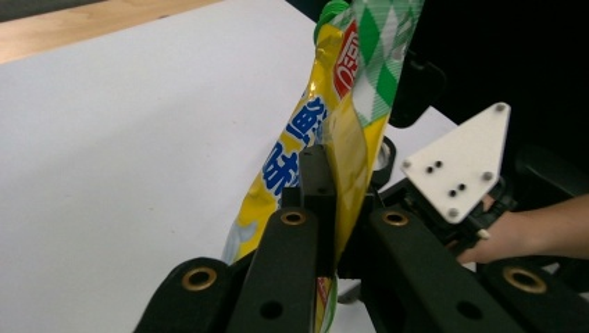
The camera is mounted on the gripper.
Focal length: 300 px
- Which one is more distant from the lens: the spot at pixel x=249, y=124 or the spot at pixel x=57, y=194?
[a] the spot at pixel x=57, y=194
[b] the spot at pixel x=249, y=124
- [b]
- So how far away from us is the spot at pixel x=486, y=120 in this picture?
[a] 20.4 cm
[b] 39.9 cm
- [a]
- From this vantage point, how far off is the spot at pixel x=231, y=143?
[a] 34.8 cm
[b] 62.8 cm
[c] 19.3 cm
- [a]
